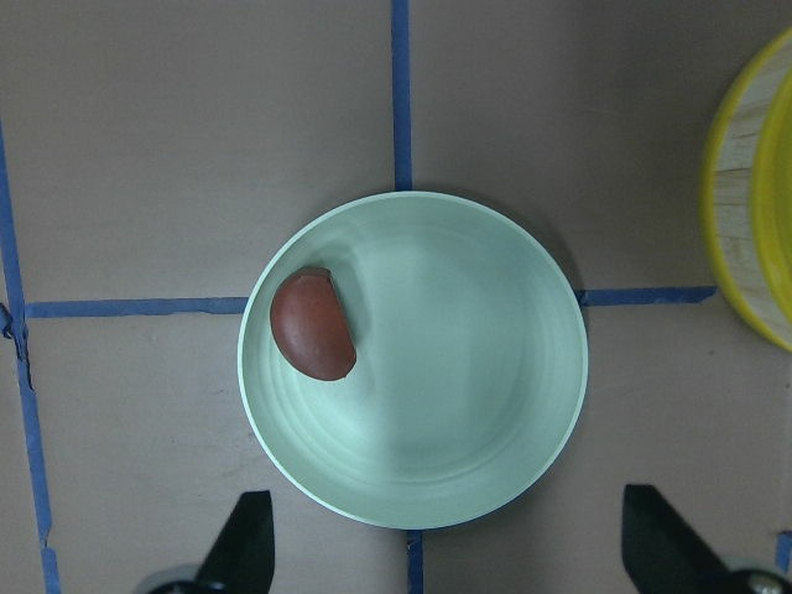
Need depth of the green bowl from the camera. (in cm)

35.4

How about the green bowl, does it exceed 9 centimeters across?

Yes.

